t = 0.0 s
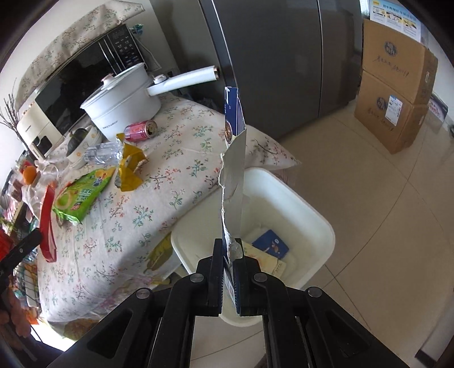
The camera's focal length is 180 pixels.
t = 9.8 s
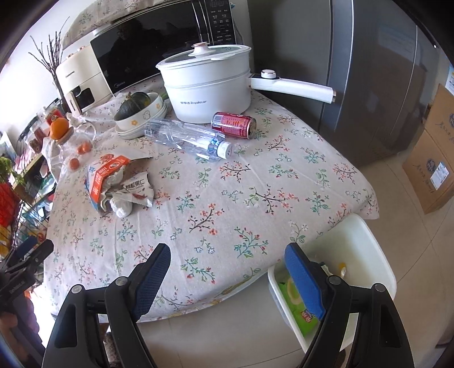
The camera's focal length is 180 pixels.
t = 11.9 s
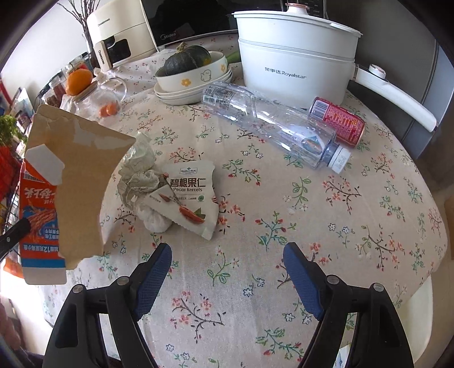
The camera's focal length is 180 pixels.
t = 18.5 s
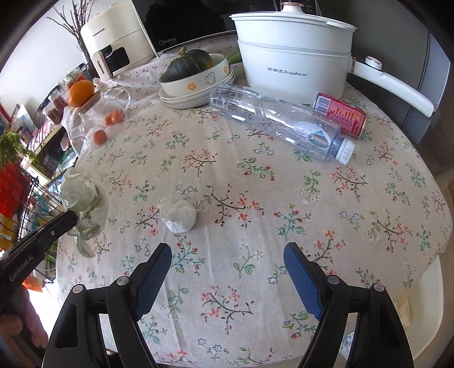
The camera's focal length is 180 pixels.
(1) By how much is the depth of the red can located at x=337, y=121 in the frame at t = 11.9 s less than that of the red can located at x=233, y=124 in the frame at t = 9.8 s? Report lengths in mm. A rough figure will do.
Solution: 139 millimeters
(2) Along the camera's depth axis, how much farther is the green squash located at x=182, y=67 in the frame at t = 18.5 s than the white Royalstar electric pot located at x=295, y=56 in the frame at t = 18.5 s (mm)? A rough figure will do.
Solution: 78 millimeters
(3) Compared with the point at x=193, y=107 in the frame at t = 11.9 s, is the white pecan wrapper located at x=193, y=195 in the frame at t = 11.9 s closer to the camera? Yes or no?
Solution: Yes
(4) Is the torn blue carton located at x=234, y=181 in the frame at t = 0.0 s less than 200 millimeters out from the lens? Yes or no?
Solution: Yes
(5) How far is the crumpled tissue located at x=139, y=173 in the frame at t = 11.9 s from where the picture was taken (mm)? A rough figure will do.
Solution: 181 millimeters
